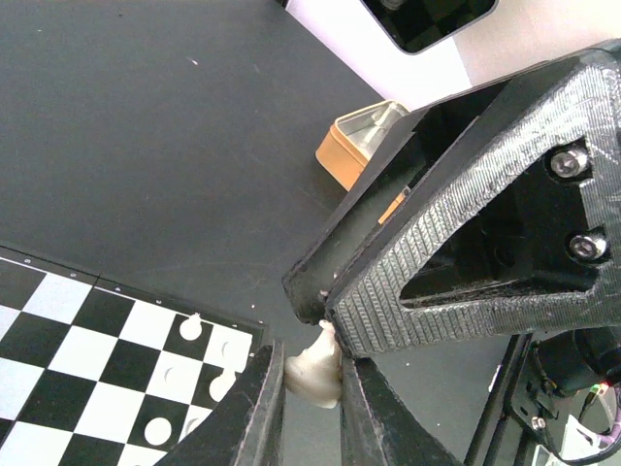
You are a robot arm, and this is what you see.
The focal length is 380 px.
<question>farther from camera: pixel (19, 377) or pixel (360, 221)?</question>
<answer>pixel (19, 377)</answer>
<question>How much farther into the scene does pixel (375, 98) lie than pixel (141, 263)? Report lengths in centimetres.</question>
<answer>~37.8 centimetres</answer>
<question>Does pixel (449, 69) fall at a range of less than 100 centimetres from the camera? (Y/N)</question>
<answer>Y</answer>
